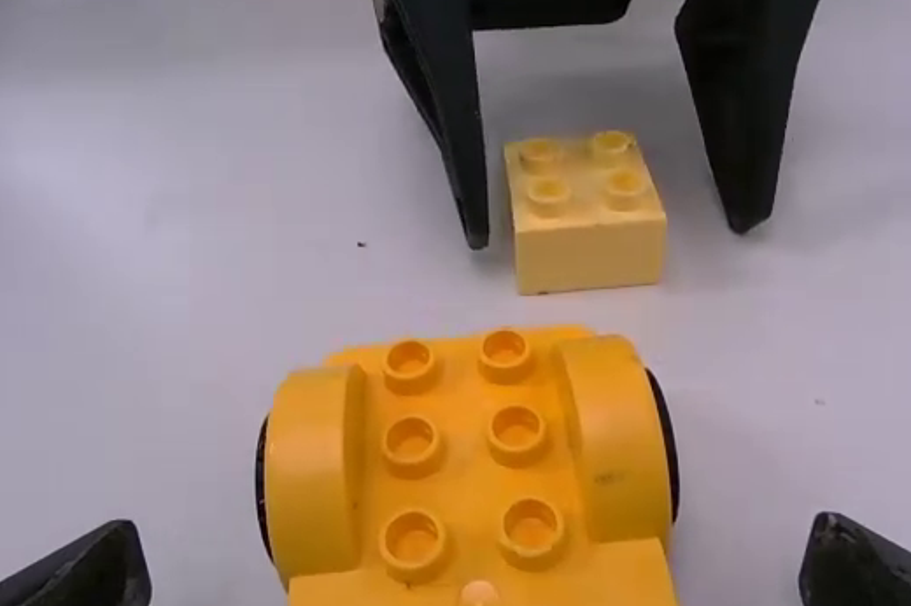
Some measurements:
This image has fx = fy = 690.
[INFO] the yellow block located at column 475, row 480 camera depth: 10 centimeters
